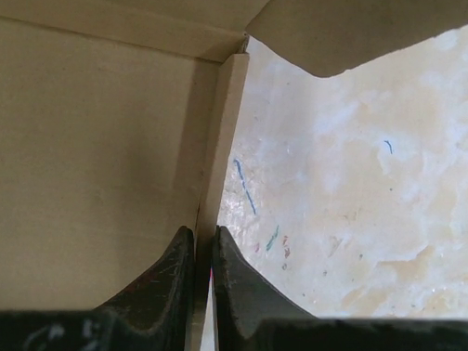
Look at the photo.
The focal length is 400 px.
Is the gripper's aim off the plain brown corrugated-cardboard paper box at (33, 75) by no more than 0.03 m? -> no
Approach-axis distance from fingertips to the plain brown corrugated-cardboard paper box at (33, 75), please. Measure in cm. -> around 4.0 cm
